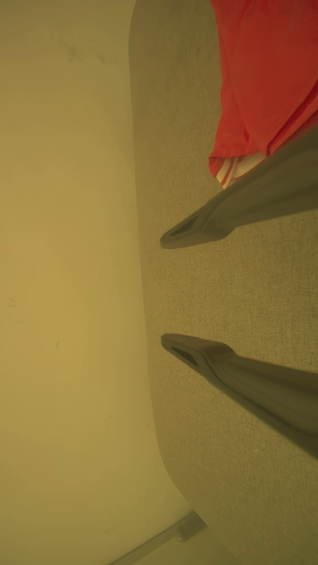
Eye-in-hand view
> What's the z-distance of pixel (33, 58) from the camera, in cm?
approx. 55.2 cm
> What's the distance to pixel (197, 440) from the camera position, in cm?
approx. 31.6 cm
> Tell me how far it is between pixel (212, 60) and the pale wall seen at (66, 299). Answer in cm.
approx. 52.0 cm
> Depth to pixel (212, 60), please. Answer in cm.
approx. 25.4 cm
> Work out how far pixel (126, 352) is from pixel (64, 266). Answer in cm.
approx. 28.9 cm
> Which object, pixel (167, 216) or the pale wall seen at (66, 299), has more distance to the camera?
the pale wall seen at (66, 299)
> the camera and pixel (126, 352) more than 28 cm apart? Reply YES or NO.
YES
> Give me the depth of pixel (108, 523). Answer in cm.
approx. 54.8 cm
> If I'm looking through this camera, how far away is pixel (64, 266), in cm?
approx. 55.1 cm
